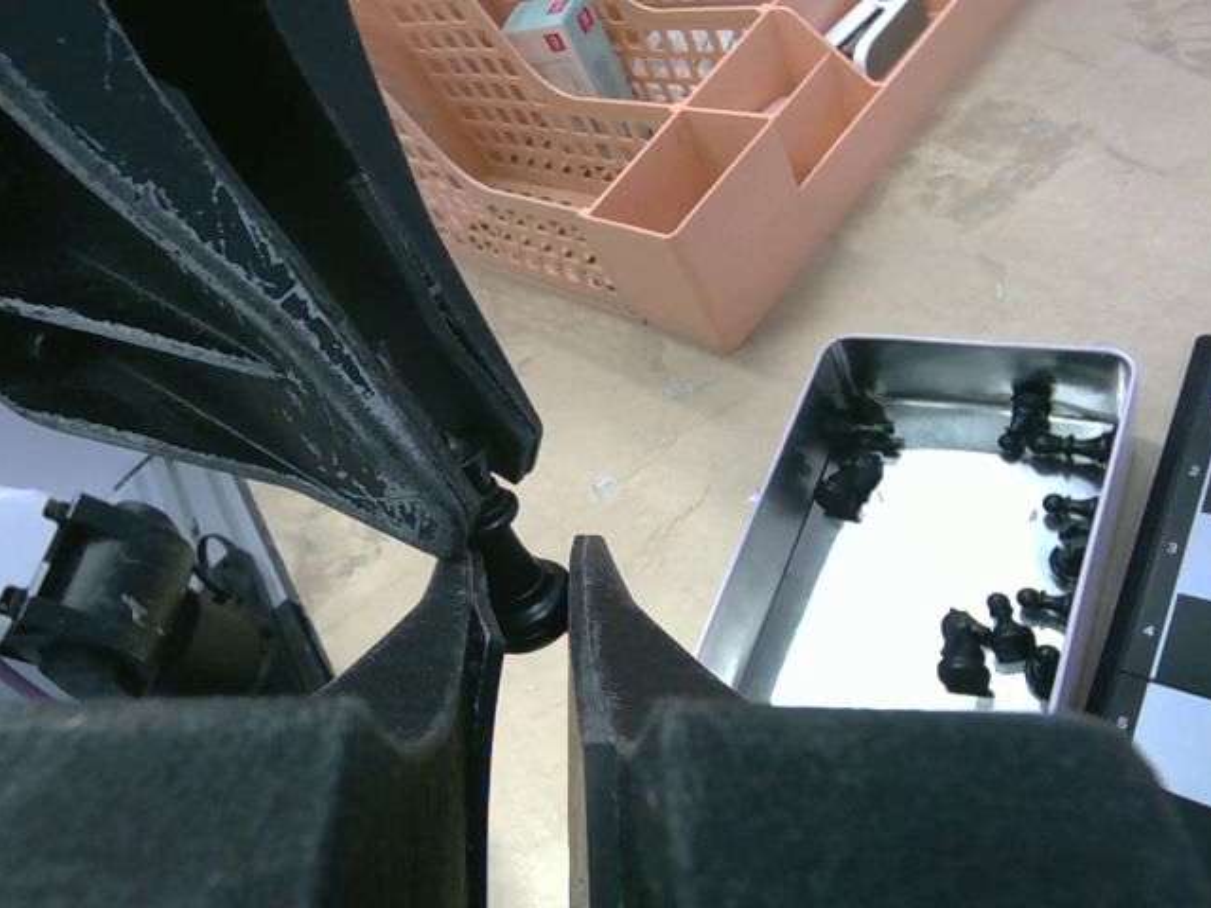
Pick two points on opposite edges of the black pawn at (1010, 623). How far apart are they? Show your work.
Actual size: about 2.2 cm
Edges: (1009, 599), (1012, 662)
Size in pixels = sqrt((1012 - 1009)^2 + (662 - 599)^2) = 63 px
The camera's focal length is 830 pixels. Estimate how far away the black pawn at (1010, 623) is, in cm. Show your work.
Distance = focal length * actual size / size in pixels = 830 * 2.2 / 63 = 29.0 cm
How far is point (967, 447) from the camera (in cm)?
34.6
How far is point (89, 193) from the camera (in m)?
0.110
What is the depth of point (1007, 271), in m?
0.387
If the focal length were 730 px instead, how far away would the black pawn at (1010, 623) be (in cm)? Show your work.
Distance = focal length * actual size / size in pixels = 730 * 2.2 / 63 = 25.5 cm
